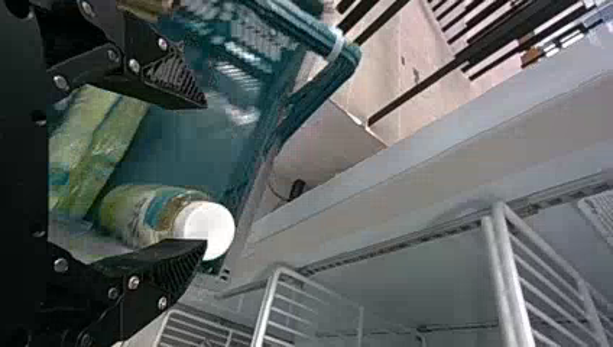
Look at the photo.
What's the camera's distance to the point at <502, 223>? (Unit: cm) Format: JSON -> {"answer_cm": 21.8}
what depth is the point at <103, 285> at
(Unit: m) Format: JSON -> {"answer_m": 0.110}
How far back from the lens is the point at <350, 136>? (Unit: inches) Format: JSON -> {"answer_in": 49.1}
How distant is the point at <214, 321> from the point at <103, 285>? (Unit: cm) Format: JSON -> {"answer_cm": 74.2}
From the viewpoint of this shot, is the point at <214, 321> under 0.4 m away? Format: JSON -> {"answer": false}
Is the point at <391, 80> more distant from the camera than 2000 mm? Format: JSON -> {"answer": false}
